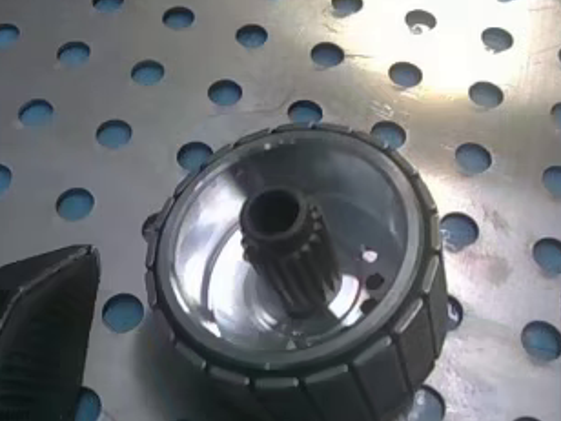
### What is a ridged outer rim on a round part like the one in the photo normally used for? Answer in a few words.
Giving better grip

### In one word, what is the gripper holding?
Nothing

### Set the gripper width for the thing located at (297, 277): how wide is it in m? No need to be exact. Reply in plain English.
The width of the thing located at (297, 277) is 0.04m.

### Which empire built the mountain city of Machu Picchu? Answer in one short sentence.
The Inca Empire built Machu Picchu.

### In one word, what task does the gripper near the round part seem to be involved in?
Grasping

